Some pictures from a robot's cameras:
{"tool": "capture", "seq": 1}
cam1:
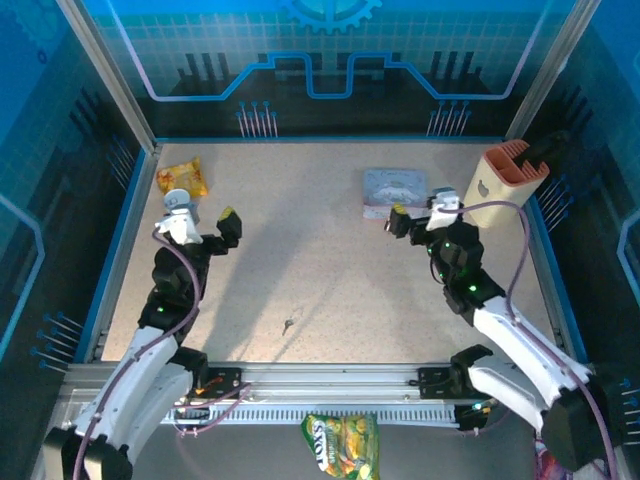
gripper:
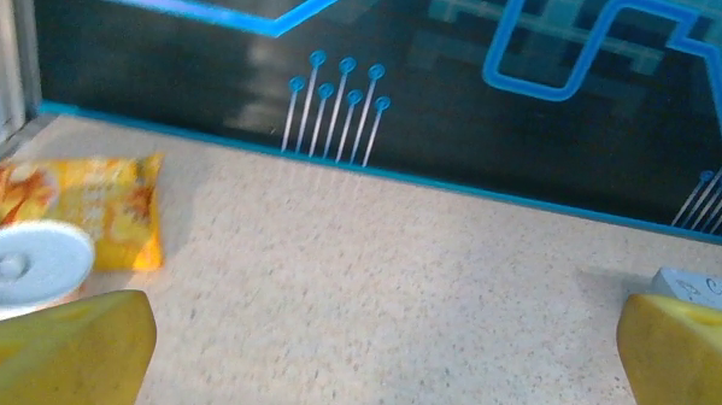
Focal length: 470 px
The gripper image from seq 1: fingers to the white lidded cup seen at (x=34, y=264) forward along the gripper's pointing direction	6.4 inches.
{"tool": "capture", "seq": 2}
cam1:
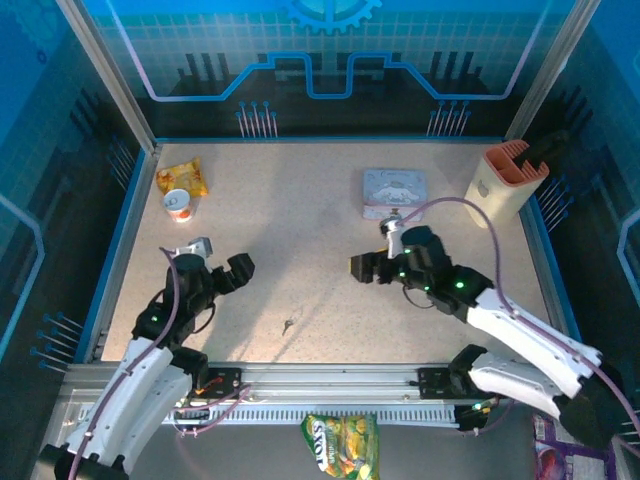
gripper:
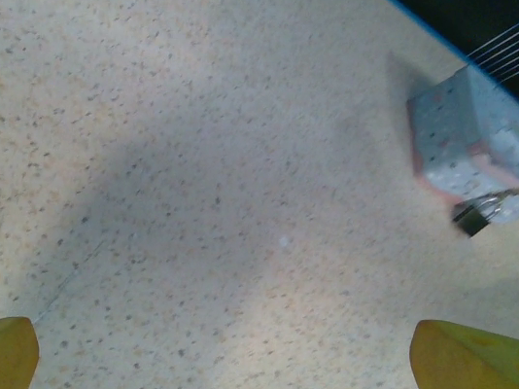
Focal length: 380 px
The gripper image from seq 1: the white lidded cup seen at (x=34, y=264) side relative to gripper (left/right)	Left.
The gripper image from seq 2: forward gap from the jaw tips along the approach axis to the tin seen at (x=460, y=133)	12.5 inches.
